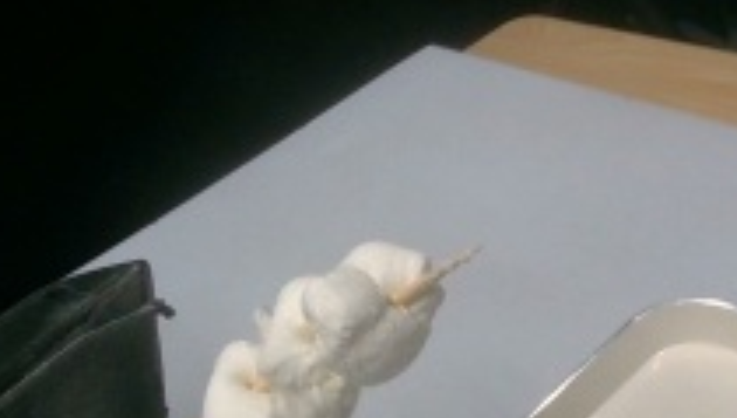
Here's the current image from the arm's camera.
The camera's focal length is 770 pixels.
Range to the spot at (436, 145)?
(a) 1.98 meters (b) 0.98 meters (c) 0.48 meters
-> (c)
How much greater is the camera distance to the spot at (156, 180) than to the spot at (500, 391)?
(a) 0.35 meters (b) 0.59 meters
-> (b)
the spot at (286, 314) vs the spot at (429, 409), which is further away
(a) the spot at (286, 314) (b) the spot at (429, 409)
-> (b)
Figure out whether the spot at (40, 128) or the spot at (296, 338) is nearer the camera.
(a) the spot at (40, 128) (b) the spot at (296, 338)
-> (b)
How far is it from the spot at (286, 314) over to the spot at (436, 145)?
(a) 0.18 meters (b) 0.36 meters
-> (b)
